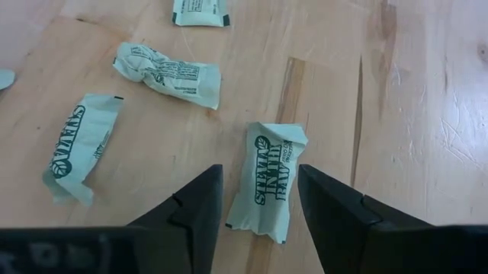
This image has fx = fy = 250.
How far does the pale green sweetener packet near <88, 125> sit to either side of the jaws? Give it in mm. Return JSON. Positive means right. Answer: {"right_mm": -78}
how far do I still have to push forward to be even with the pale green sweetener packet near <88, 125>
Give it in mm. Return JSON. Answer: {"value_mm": 7}
